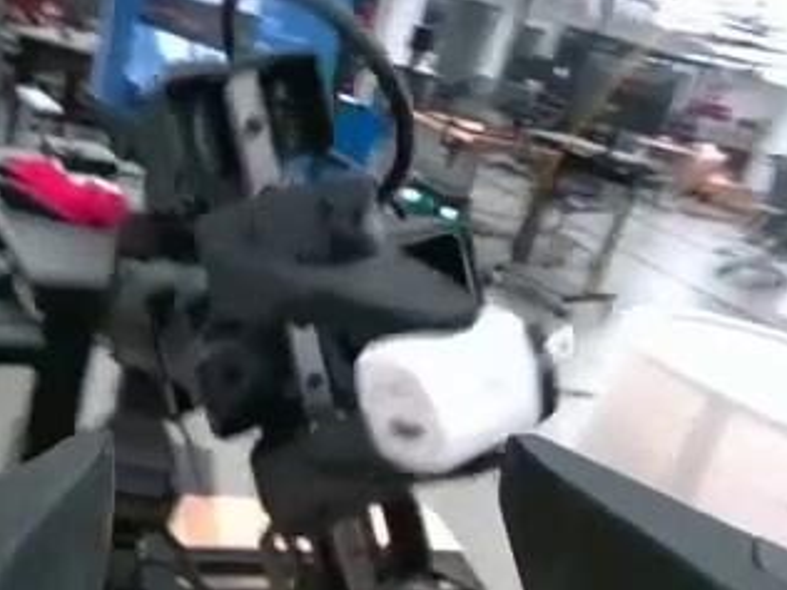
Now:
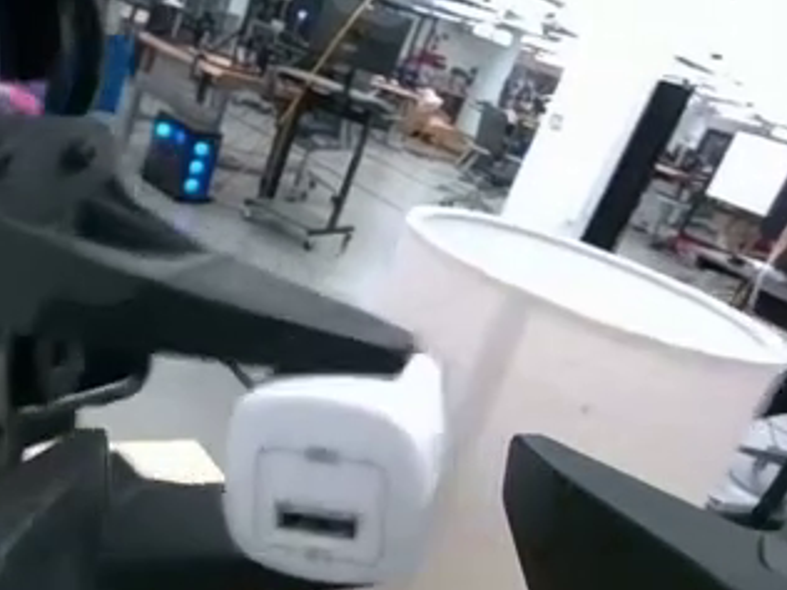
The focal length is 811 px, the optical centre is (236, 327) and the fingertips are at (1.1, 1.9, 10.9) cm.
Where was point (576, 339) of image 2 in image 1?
[780, 441]
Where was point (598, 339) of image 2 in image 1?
out of view
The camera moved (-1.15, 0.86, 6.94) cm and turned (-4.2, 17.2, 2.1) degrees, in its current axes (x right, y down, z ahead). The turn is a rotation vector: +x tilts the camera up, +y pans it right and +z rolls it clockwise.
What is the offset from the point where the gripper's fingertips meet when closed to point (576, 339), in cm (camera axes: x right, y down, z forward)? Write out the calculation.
Same point in image 1: (780, 441)
Lens distortion: small
Corrected for the turn = (780, 441) rotated by (4.2, -17.2, -2.1) degrees = (479, 356)
Disparity in x = 479 − 576 = -97 px
Pixels from centre = 479 − 236 = 243 px
Depth = (focal length × move right − pixels from centre × move ahead) / disparity = (811 × (-1.15) − 243 × 6.94) / (-97) = (-932.65 − 1686.42) / (-97) = -2619.07 / (-97) = 27.0 cm
Right of the camera = (x − centre x) × depth / focal length = (576 − 236) × 27.0 / 811 = 11.3 cm
Down from the camera = (y − centre y) × depth / focal length = (339 − 327) × 27.0 / 811 = 0.4 cm
Offset = (right, down, depth) − fingertips = (11.3, 0.4, 27.0) − (1.1, 1.9, 10.9) = (10.2, -1.5, 16.1) cm
Is that point where the fingertips would close? no
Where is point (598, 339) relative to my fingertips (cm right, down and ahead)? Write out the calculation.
Same point in image 1: out of view, so can't triangulate
Depth ≈ 27.3 cm
Right of the camera = (x − centre x) × depth / focal length = (598 − 236) × 27.3 / 811 = 12.2 cm
Down from the camera = (y − centre y) × depth / focal length = (339 − 327) × 27.3 / 811 = 0.4 cm
Offset = (right, down, depth) − fingertips = (12.2, 0.4, 27.3) − (1.1, 1.9, 10.9) = (11.1, -1.5, 16.4) cm
Is that point where the fingertips would close? no
